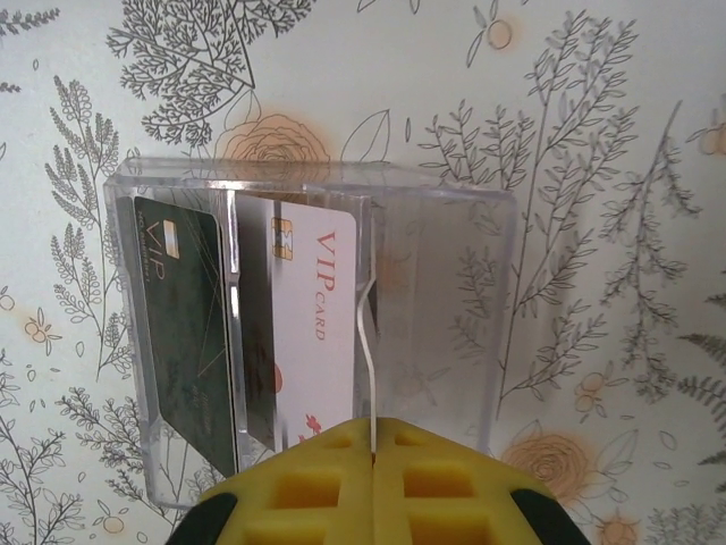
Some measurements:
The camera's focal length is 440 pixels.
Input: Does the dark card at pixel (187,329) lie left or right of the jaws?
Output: left
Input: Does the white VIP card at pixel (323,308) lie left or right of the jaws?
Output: left
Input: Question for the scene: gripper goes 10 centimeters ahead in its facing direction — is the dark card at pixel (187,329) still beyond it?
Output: nope
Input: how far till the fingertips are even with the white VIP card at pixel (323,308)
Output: 3.7 centimeters
